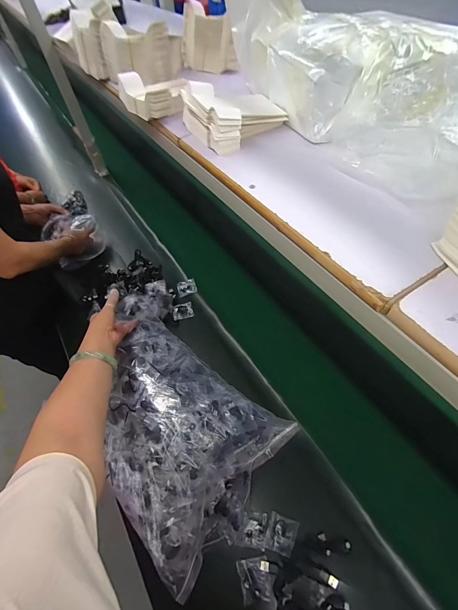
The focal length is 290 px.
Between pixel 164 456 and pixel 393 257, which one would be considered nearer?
pixel 393 257

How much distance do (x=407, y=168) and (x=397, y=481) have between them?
71.6cm

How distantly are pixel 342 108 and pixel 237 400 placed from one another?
0.484 m

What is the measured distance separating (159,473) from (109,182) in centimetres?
116.1

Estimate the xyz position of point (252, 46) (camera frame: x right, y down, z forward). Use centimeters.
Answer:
(4.0, -43.0, 48.8)

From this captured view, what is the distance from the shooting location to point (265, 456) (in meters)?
0.529

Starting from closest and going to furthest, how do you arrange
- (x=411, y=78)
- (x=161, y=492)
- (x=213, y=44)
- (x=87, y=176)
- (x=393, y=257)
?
1. (x=393, y=257)
2. (x=411, y=78)
3. (x=161, y=492)
4. (x=213, y=44)
5. (x=87, y=176)

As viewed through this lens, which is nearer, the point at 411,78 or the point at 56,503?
the point at 56,503

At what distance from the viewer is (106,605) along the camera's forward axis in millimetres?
219

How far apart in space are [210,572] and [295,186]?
679 millimetres

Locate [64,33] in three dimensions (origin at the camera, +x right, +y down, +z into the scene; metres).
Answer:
(-0.382, -0.633, 0.684)

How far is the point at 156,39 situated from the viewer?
0.555 m

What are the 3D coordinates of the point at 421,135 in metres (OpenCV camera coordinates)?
(0.188, -0.166, 0.287)

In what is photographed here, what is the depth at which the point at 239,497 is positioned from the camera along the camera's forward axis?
0.537 m

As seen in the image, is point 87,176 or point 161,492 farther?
point 87,176

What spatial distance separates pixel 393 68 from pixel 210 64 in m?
0.404

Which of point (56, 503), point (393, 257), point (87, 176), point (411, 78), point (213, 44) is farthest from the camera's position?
point (87, 176)

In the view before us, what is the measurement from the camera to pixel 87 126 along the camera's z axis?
45.12 inches

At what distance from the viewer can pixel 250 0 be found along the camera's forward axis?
1.474ft

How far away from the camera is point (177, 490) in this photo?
0.463m

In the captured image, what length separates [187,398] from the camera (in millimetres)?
517

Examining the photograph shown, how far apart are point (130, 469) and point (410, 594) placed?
487mm

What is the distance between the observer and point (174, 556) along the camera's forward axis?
1.499 feet
